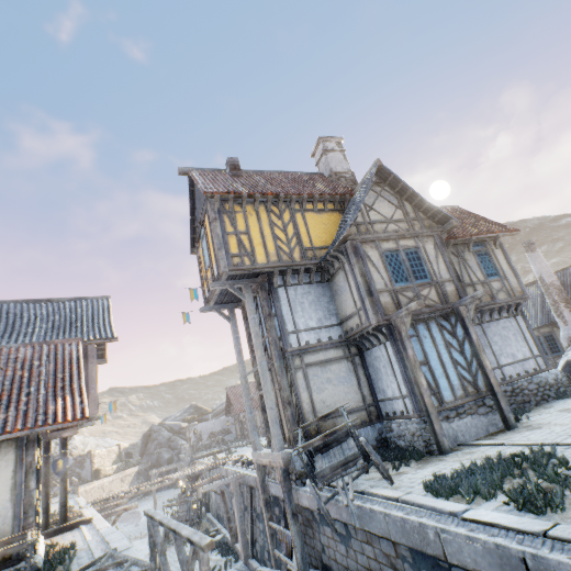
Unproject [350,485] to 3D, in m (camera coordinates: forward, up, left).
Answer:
(8.15, -4.42, -1.47)

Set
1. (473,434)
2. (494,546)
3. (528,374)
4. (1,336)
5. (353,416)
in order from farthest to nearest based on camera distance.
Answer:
(1,336)
(528,374)
(353,416)
(473,434)
(494,546)

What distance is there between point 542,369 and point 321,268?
33.2ft

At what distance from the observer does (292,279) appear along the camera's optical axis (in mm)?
13608

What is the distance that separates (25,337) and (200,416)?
48.0 m

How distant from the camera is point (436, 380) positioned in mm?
11287

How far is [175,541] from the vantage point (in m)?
5.04

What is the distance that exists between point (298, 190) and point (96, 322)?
38.5 ft

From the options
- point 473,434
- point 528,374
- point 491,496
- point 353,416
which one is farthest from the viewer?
point 528,374

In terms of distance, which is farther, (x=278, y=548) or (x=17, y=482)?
(x=278, y=548)

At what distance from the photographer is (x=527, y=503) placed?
5489 mm

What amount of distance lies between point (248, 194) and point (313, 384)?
24.0 ft

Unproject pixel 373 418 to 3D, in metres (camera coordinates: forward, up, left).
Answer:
(12.60, -4.60, -3.12)

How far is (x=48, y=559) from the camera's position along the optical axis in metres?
9.58

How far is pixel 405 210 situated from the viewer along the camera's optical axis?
1346 cm

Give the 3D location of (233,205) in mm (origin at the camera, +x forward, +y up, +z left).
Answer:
(13257, 3089, 1967)

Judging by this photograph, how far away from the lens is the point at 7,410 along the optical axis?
1030cm

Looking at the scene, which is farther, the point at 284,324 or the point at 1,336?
the point at 1,336

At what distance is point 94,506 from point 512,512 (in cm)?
1983

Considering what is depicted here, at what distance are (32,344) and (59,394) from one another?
9.13ft

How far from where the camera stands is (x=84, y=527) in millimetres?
13842

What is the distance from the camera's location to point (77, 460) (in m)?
41.5

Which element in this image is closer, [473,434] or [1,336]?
[473,434]
